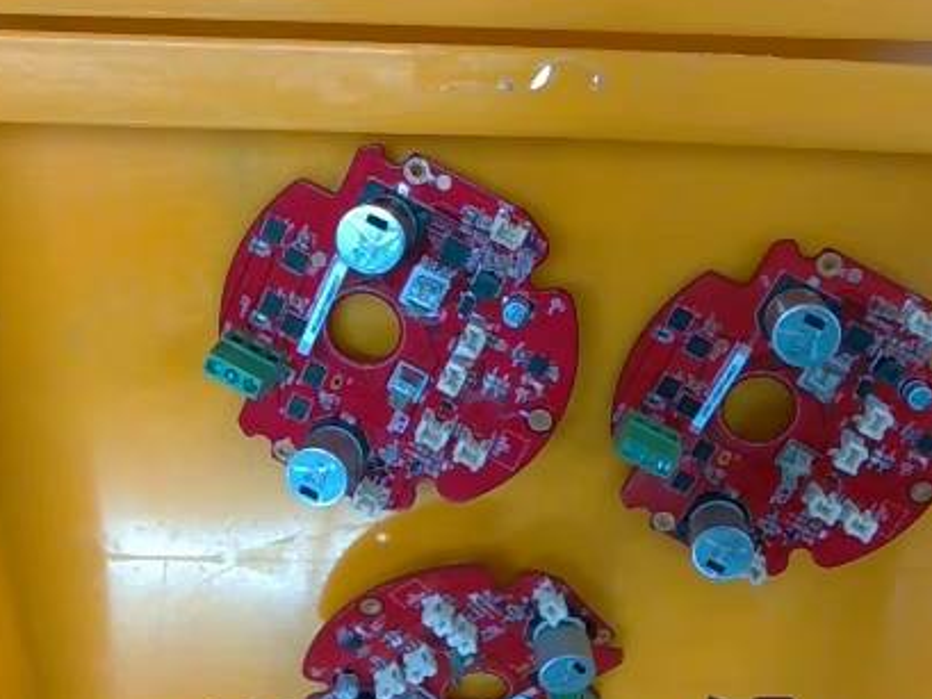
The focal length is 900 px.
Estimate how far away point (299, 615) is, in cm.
26.8
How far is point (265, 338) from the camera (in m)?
0.23
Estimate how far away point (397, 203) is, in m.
0.21
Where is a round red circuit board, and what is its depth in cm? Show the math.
Pixel: (475, 372)
Endpoints: (243, 244), (552, 424)
Size in pixels = √((552 − 243)² + (424 − 244)²) = 358 px
Real size ≈ 9.0 cm
Distance = focal length × real size / size in pixels = 900 × 9.0 / 358 = 22.6 cm
